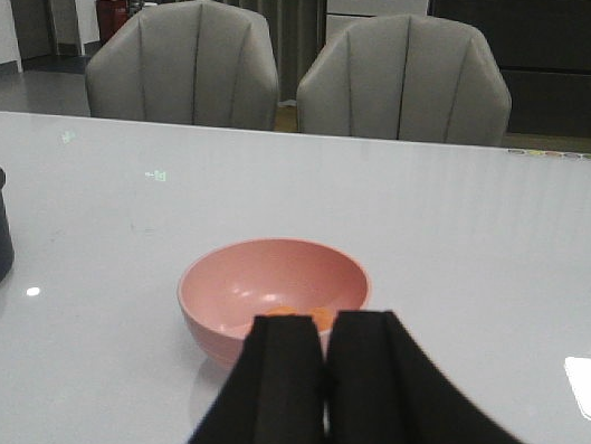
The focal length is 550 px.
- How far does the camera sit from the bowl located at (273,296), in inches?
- ~17.8 inches.
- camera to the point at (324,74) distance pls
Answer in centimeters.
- ~125.3 centimeters.
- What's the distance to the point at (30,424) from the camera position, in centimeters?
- ~34.9 centimeters.
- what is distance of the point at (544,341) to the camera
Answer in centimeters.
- ~43.2 centimeters.
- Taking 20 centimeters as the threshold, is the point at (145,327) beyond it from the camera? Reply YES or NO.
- YES.
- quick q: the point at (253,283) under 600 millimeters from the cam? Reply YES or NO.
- YES.
